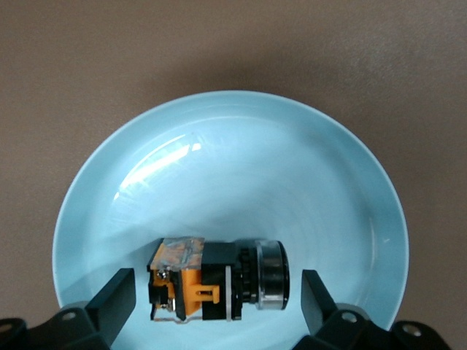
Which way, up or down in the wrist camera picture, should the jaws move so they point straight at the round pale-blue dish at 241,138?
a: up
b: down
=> a
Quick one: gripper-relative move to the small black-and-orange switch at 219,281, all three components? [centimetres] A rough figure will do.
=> 0 cm to the right, 2 cm up, 3 cm back.
